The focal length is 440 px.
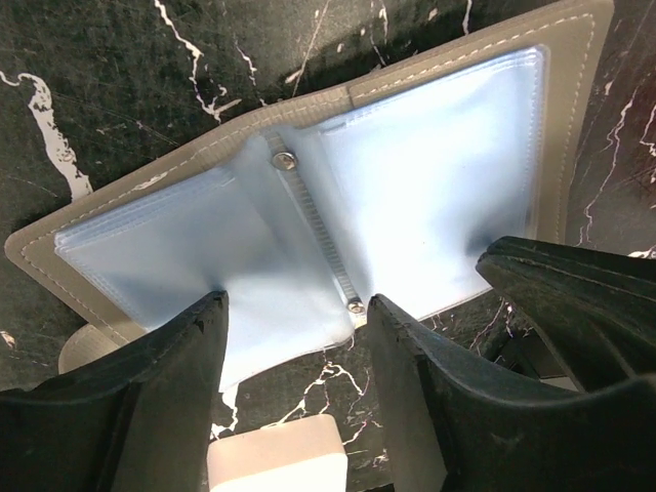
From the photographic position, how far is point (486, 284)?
187 mm

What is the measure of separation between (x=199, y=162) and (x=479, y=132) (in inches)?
3.11

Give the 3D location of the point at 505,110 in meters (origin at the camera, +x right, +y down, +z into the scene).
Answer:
(0.050, -0.038, 0.127)

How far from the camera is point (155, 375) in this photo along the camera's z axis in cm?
7.8

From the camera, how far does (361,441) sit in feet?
0.871

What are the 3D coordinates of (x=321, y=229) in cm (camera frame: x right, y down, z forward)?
(-0.2, -0.5, 13.5)

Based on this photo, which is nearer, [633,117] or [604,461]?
[604,461]

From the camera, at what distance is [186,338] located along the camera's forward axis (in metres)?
0.098

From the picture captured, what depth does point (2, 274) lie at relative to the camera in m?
0.122

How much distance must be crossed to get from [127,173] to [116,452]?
7.5 cm

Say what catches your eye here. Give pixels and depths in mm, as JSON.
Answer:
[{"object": "card holder", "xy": [428, 174], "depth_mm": 134}]

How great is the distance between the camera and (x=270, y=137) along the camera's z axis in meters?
0.113

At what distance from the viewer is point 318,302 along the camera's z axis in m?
0.160

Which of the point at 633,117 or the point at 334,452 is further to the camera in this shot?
the point at 334,452

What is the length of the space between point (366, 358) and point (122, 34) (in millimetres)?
162

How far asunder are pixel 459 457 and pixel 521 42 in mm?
105

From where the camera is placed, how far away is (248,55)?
10.4 centimetres

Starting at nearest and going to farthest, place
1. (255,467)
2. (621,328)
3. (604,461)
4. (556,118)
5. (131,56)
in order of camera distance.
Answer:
(604,461)
(131,56)
(621,328)
(556,118)
(255,467)
